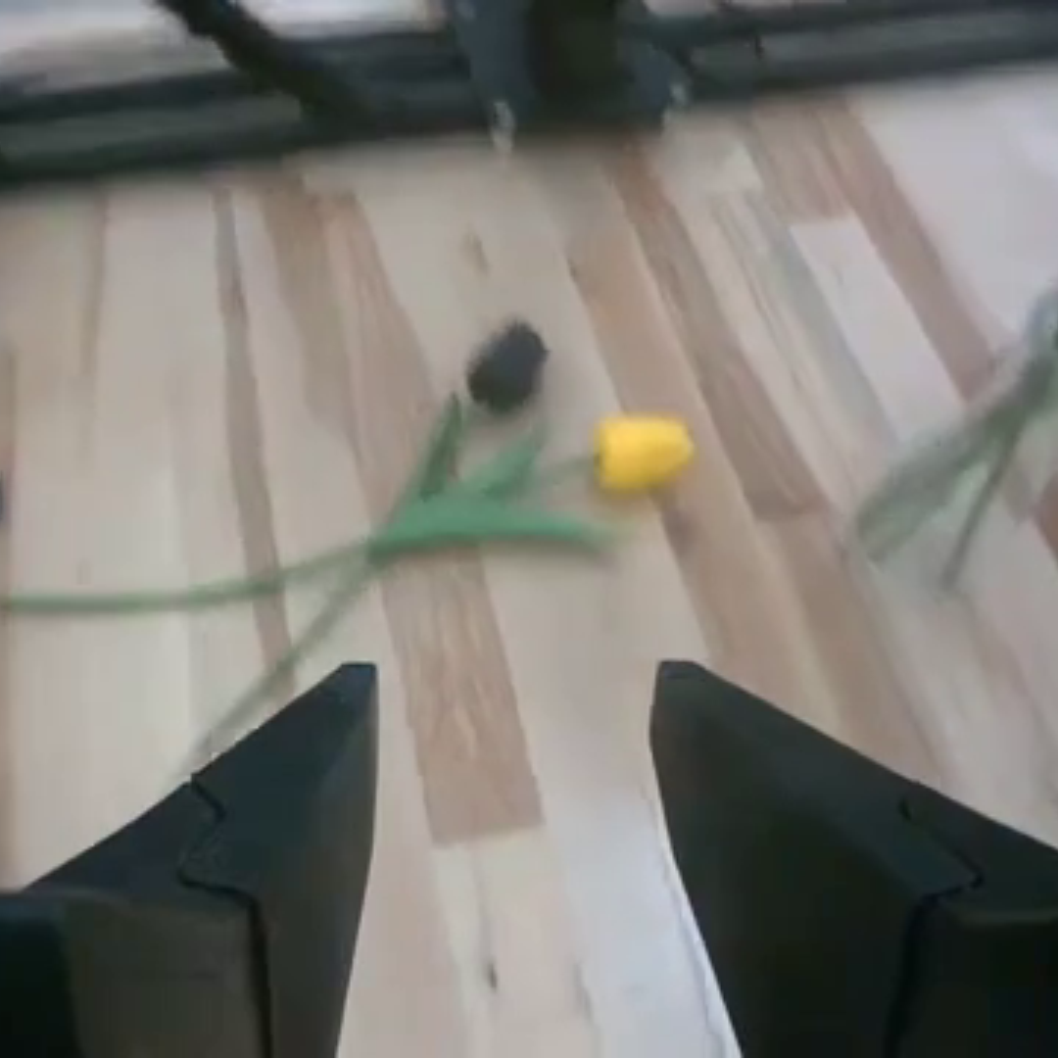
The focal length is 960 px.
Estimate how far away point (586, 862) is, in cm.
37.2
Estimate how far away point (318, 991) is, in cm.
7.7
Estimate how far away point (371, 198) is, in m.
0.549
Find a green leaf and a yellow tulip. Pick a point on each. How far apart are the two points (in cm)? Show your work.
Green leaf: at (498, 480), depth ~ 44.6 cm
Yellow tulip: at (642, 451), depth ~ 43.1 cm
Offset in the image plane ~ 6.5 cm
Depth offset = 44.6 - 43.1 = 1.5 cm
Straight-line distance = sqrt(offset in the image plane**2 + depth offset**2) = sqrt(6.5**2 + 1.5**2) = 6.7 cm
